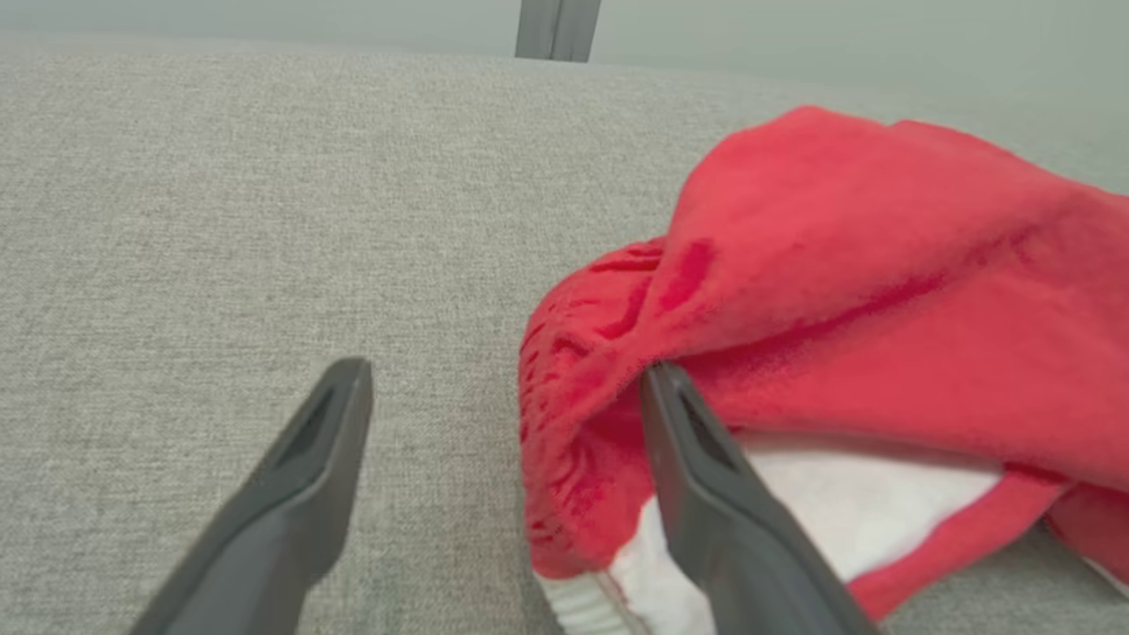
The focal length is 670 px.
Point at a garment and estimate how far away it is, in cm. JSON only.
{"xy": [926, 309], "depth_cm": 12.9}
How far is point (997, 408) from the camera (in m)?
0.123
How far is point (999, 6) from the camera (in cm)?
65.7
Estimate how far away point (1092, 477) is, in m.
0.125
